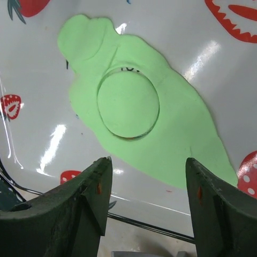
### The gripper needs to line up with the round wrapper seen at (x=128, y=104); what side-to-side move does that take? No need to be exact.
Left: 0.02 meters

### How much further along its pointing direction must the tool tip go to reach the level of the round wrapper seen at (x=128, y=104)? No need to be exact.
0.08 meters

